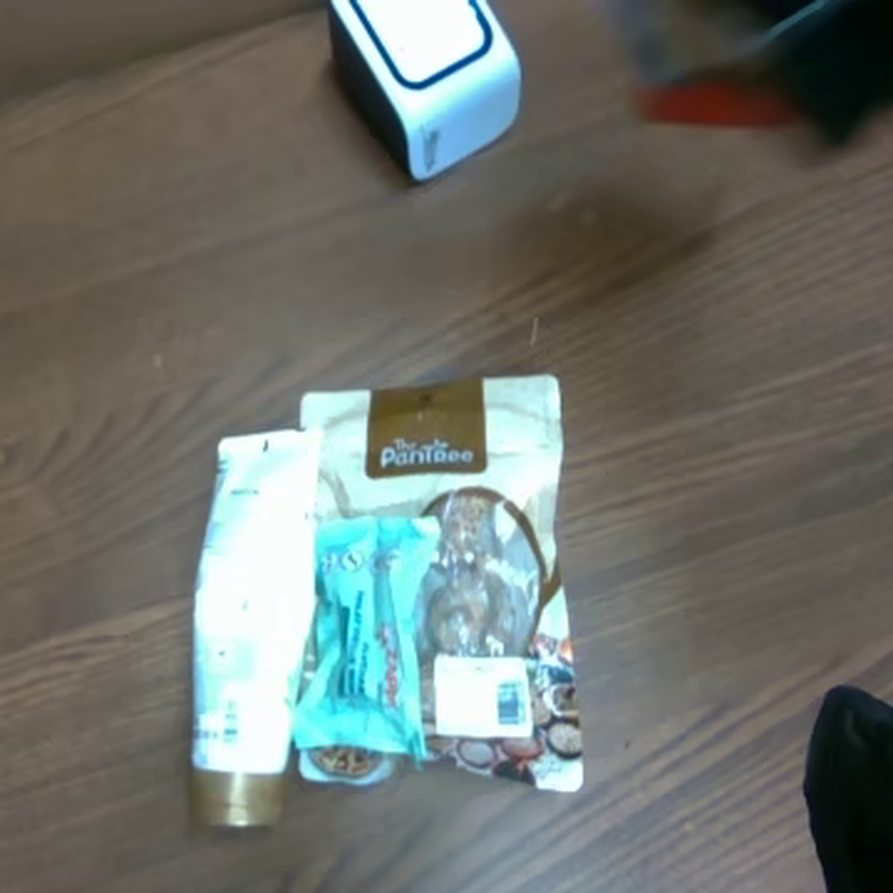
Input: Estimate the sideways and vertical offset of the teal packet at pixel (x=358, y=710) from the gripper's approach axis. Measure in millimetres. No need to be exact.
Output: 6 mm to the left, 236 mm down
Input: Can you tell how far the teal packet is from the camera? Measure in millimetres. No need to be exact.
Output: approximately 421 mm
